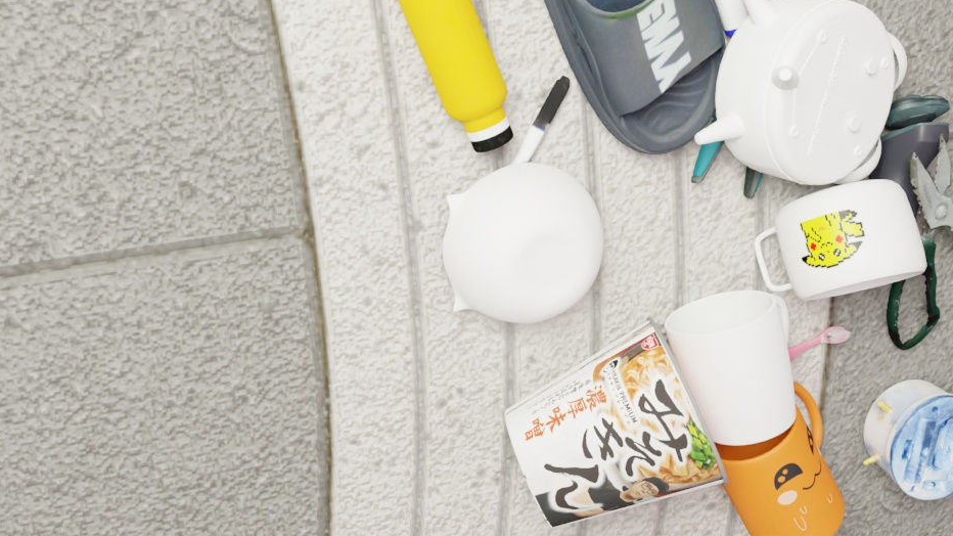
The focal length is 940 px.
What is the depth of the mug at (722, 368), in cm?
68.9
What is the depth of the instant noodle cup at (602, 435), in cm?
65.7
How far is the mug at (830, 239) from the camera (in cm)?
67.8
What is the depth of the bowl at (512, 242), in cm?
63.3
